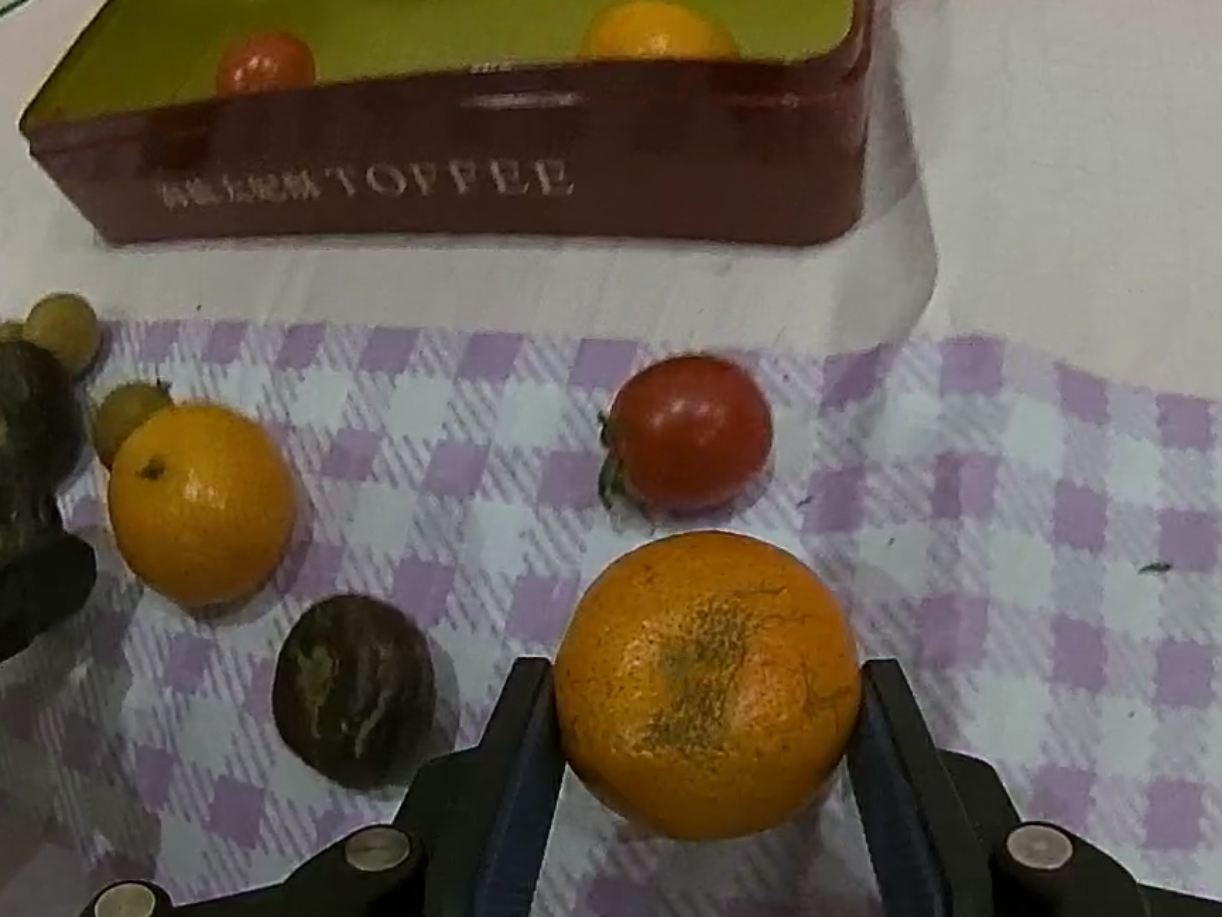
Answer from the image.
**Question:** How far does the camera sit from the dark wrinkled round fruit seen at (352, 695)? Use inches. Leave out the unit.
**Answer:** 5.2

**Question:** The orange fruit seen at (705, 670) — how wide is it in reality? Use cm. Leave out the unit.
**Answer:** 3.8

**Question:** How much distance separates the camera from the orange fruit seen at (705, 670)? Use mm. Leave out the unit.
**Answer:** 102

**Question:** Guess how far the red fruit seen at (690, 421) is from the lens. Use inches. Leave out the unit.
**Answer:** 5.8

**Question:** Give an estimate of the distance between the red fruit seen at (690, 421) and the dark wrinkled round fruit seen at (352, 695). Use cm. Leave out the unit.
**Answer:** 7.3

